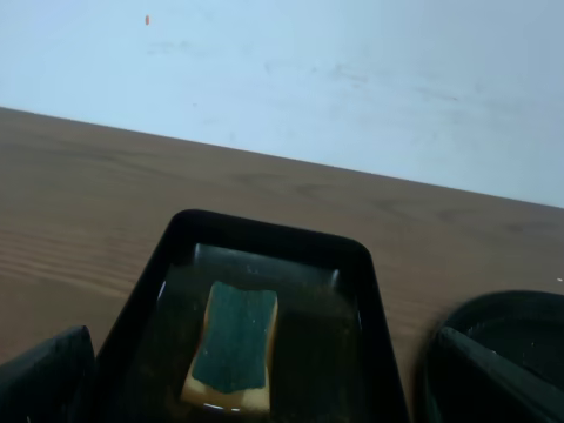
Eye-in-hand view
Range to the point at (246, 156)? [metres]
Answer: Maybe 0.589 metres.
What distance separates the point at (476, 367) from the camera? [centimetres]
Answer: It's about 7.8 centimetres away.
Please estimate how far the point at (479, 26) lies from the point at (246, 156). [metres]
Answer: Roughly 0.361 metres in a straight line.
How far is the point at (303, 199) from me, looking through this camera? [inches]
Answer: Around 20.0 inches.
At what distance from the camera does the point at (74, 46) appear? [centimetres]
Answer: About 52.7 centimetres.
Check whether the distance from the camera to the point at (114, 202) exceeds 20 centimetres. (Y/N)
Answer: Y.
